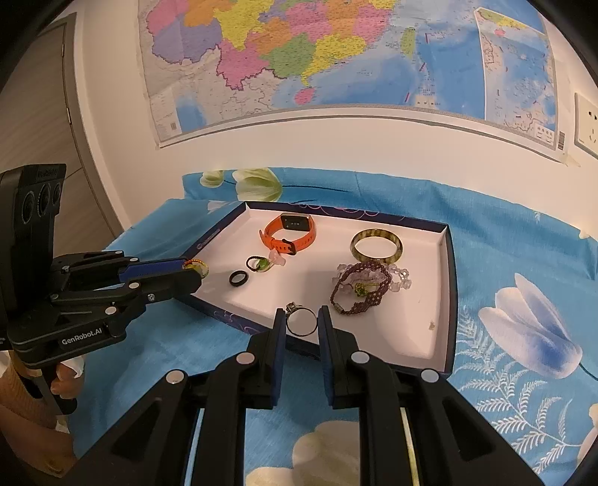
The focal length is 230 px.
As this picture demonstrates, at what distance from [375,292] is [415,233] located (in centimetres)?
10.6

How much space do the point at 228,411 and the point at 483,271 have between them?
0.905 ft

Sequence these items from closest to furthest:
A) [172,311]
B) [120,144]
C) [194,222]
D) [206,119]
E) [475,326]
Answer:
[475,326], [172,311], [194,222], [206,119], [120,144]

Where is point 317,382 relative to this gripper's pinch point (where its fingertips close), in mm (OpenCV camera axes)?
(12, 59, 29)

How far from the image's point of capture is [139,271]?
0.467 ft

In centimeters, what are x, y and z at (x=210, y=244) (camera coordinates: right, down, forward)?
(-12.4, -1.9, 29.9)

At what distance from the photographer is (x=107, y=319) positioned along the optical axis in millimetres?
83

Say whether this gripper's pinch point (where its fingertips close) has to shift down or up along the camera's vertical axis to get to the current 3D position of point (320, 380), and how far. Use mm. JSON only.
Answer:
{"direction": "down", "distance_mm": 57}

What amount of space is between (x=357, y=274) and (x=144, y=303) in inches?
7.35

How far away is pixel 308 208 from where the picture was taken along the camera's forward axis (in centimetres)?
31.0

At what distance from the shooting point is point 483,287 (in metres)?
0.186

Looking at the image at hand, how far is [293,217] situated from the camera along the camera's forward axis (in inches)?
11.91

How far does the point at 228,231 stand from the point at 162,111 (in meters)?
0.473

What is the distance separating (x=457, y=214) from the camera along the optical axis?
10.89 inches

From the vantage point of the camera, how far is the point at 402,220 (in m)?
0.258

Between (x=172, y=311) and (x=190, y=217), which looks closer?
(x=172, y=311)

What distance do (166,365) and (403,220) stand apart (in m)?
0.309

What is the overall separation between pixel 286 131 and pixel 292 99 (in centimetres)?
6.2

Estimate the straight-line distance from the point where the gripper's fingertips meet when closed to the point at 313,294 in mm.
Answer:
98

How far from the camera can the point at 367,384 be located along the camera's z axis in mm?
64

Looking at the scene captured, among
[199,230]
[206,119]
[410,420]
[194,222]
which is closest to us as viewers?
[410,420]

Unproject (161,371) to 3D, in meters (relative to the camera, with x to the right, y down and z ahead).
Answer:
(-0.134, 0.110, 0.172)

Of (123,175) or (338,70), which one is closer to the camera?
(338,70)

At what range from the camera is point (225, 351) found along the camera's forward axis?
0.619 ft

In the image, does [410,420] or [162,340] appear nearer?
[410,420]

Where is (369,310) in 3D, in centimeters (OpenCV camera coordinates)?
(6.4, 4.8, 20.0)

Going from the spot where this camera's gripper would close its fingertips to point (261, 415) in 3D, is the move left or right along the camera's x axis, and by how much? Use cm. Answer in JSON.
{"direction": "left", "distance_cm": 3.0}
